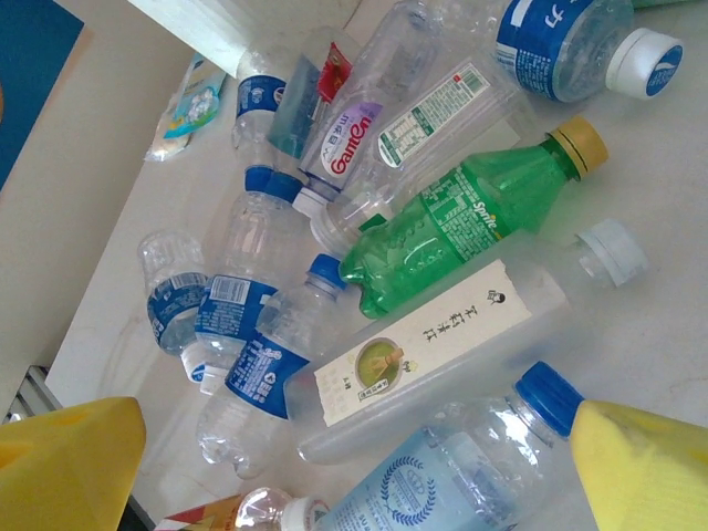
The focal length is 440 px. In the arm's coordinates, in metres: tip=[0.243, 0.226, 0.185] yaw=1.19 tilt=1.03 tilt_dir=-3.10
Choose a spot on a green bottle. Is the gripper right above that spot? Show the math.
Green bottle: at (502, 193)
Where the gripper would land: (529, 444)
Offset right in the picture ≈ 0.011 m, after correcting for the viewing angle (in raw pixels, the point is left of the landing spot)
Offset up in the picture ≈ 0.121 m
Picture right, in the arm's axes = (cos(yaw), sin(yaw)) = (cos(1.19), sin(1.19)) = (0.372, 0.928)
Picture up, in the arm's axes = (-sin(yaw), cos(yaw)) = (-0.928, 0.372)
Move = offset right × picture right + offset up × picture up = 0.011 × (0.372, 0.928) + 0.121 × (-0.928, 0.372) = (-0.108, 0.055) m
Goal = tip + move = (0.243, 0.226) + (-0.108, 0.055) = (0.135, 0.281) m
Distance to move = √((-0.108)² + 0.055²) = 0.121 m
Lined up (within 0.02 m)? 0.121 ≥ 0.02, so no
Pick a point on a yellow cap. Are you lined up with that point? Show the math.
Yellow cap: at (579, 138)
Where the gripper would land: (529, 444)
Offset right in the picture ≈ 0.051 m
Offset up in the picture ≈ 0.145 m
Picture right, in the arm's axes = (cos(yaw), sin(yaw)) = (cos(1.19), sin(1.19)) = (0.372, 0.928)
Picture up, in the arm's axes = (-sin(yaw), cos(yaw)) = (-0.928, 0.372)
Move = offset right × picture right + offset up × picture up = 0.051 × (0.372, 0.928) + 0.145 × (-0.928, 0.372) = (-0.116, 0.101) m
Goal = tip + move = (0.243, 0.226) + (-0.116, 0.101) = (0.127, 0.327) m
Distance to move = √((-0.116)² + 0.101²) = 0.154 m
Lined up (within 0.02 m)? 0.154 ≥ 0.02, so no
